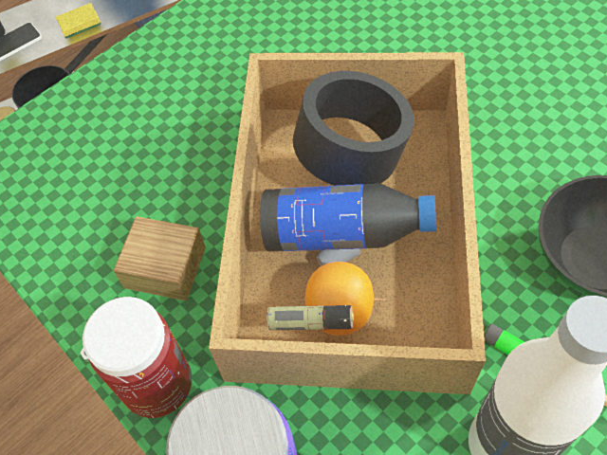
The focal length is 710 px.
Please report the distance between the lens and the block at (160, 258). I'd estimate 60.9 cm.
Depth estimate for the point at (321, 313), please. About 54.2 cm from the camera.
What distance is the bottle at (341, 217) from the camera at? 57.9 cm or so.
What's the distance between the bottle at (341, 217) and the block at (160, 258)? It's about 16.2 cm.
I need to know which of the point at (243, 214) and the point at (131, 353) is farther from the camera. My answer is the point at (243, 214).
